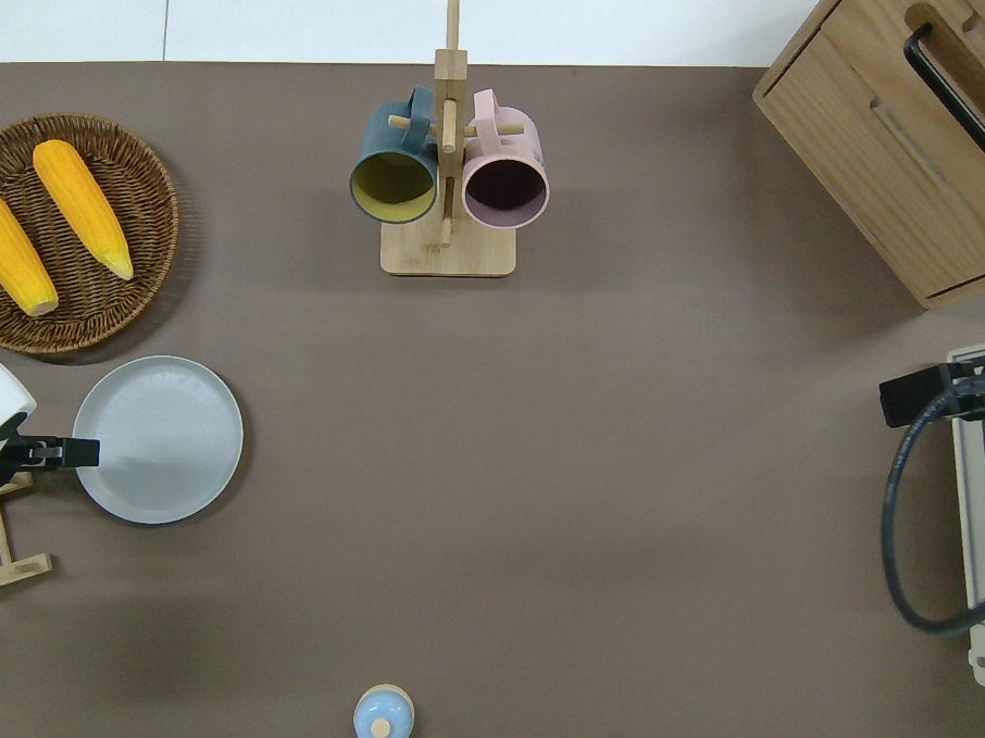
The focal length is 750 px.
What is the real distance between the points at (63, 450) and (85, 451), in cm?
4.6
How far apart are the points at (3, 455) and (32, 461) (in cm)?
4.2
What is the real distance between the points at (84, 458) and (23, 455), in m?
0.056
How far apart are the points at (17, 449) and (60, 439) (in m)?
0.035
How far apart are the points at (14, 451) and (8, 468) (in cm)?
1.6
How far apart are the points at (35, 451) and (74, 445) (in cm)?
3.3
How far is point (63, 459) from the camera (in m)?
0.715
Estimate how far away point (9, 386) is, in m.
0.634
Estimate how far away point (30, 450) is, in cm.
71.2
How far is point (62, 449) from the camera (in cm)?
71.6
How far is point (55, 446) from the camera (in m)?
0.714
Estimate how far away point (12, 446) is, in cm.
68.6
